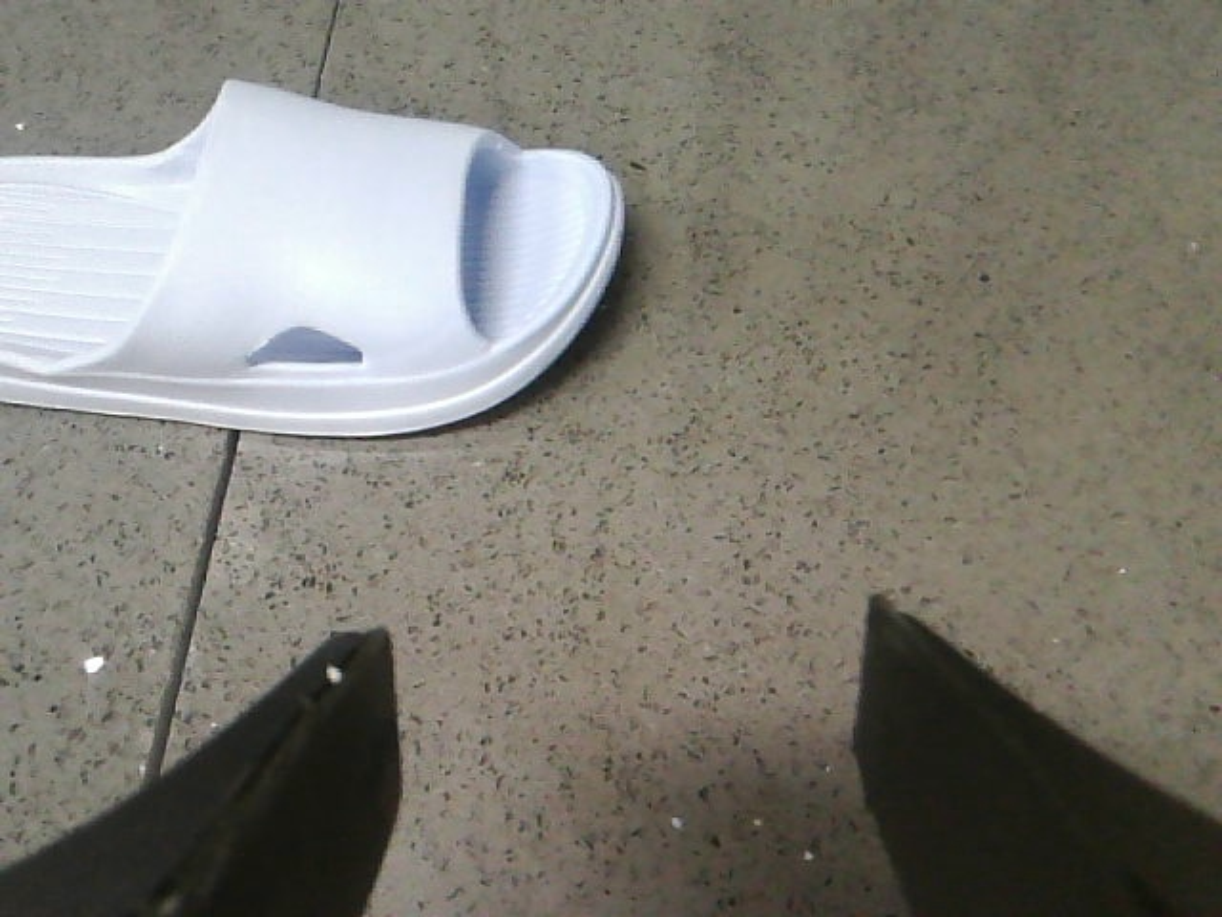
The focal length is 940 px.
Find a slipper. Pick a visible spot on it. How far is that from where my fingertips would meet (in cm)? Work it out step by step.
Where the fingertips would meet: at (629, 694), depth ≈ 11.7 cm
Slipper: at (319, 268), depth ≈ 26.1 cm
Forward = object depth - fingertip depth = 26.1 - 11.7 = 14.4 cm
Right of the fingertips ≈ -8.2 cm
Down from the fingertips ≈ -7.8 cm
Distance = √(forward² + right² + down²) = √(14.4² + (-8.2)² + (-7.8)²) = 18.3 cm
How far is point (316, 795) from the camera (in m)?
0.09
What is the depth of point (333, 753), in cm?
9.4
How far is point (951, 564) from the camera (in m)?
0.26
